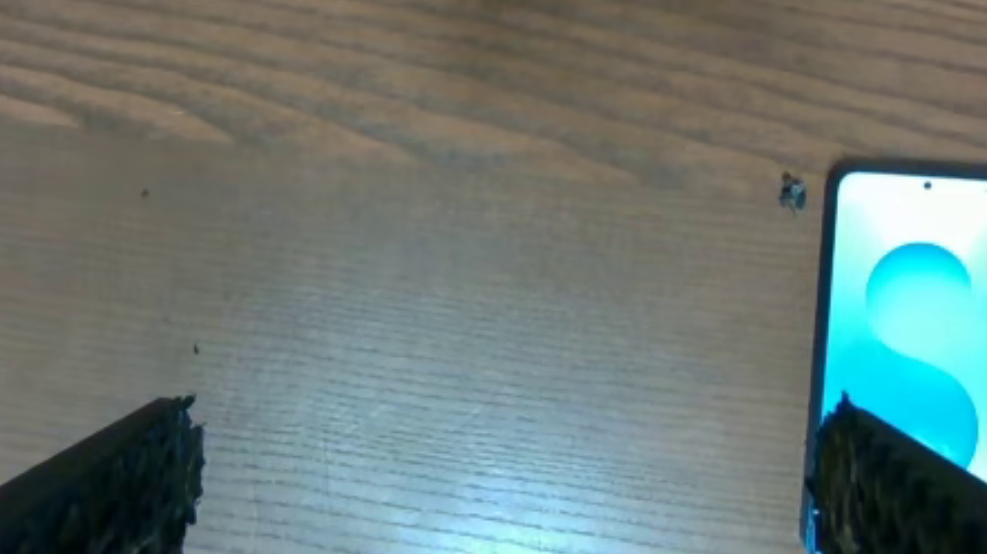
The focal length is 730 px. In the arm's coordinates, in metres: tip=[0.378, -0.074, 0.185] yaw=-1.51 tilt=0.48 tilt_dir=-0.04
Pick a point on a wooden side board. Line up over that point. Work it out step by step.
Wooden side board: pixel (490, 356)
Going straight down, the gripper lands at: (481, 285)
Gap right in the image ≈ 0.004 m
Gap up in the image ≈ -0.028 m
Image right, in the arm's axes = (cos(yaw), sin(yaw)) = (cos(-1.51), sin(-1.51)) = (0.061, -0.998)
Image up, in the arm's axes = (-sin(yaw), cos(yaw)) = (0.998, 0.061)
Move = gap right × image right + gap up × image up = 0.004 × (0.061, -0.998) + (-0.028) × (0.998, 0.061) = (-0.028, -0.006) m
New position = tip + move = (0.378, -0.074) + (-0.028, -0.006) = (0.350, -0.080) m
Distance to move = √((-0.028)² + (-0.006)²) = 0.029 m
Lined up already (within 0.02 m)? 0.029 ≥ 0.02, so no
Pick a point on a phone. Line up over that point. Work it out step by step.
Phone: pixel (921, 217)
Going straight down, the gripper lands at: (481, 285)
Gap right in the image ≈ 0.172 m
Gap up in the image ≈ 0.029 m
Image right, in the arm's axes = (cos(yaw), sin(yaw)) = (cos(-1.51), sin(-1.51)) = (0.061, -0.998)
Image up, in the arm's axes = (-sin(yaw), cos(yaw)) = (0.998, 0.061)
Move = gap right × image right + gap up × image up = 0.172 × (0.061, -0.998) + 0.029 × (0.998, 0.061) = (0.039, -0.170) m
New position = tip + move = (0.378, -0.074) + (0.039, -0.170) = (0.417, -0.244) m
Distance to move = √(0.039² + (-0.170)²) = 0.174 m
Lined up already (within 0.02 m)? 0.174 ≥ 0.02, so no
